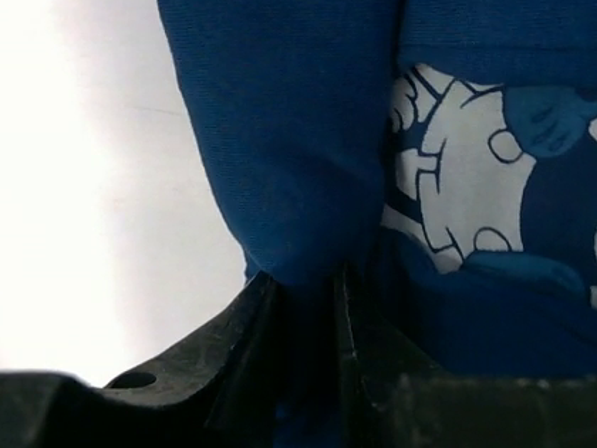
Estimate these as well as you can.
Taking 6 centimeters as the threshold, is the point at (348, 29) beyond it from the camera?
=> Yes.
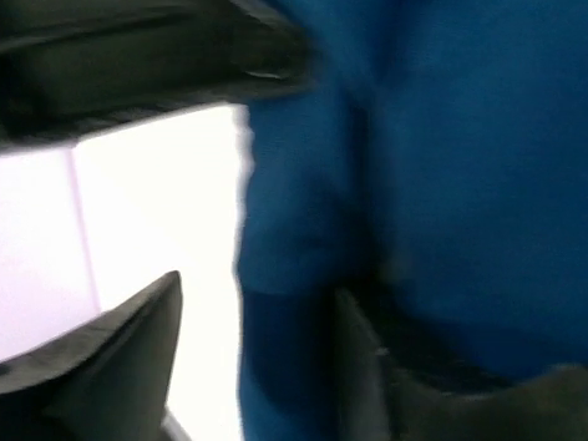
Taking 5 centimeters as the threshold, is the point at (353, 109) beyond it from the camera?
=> Yes.
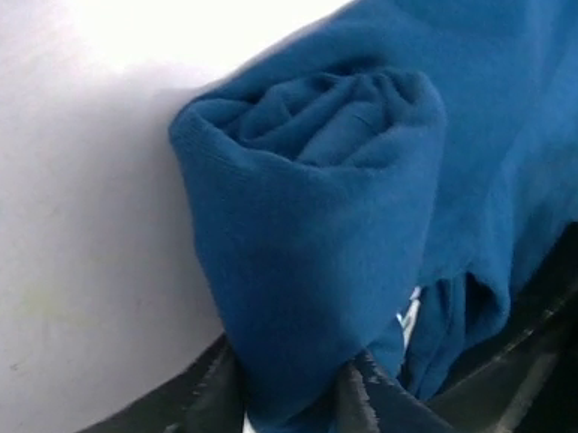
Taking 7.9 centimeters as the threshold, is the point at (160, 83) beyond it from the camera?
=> Yes.
